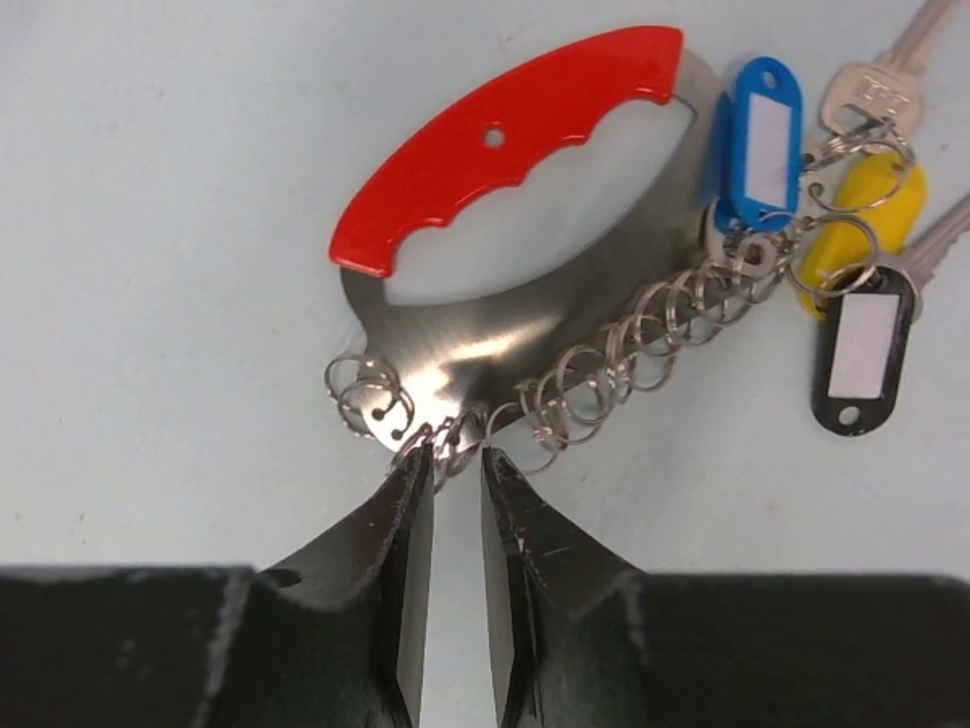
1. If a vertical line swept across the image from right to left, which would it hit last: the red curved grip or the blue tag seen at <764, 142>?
the red curved grip
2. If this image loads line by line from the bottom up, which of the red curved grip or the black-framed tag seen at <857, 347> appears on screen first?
the black-framed tag
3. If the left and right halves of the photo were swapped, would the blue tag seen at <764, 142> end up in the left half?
yes
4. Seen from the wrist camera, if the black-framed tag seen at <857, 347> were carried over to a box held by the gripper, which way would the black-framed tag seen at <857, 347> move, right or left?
left
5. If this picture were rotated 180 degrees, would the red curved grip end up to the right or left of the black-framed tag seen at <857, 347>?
right
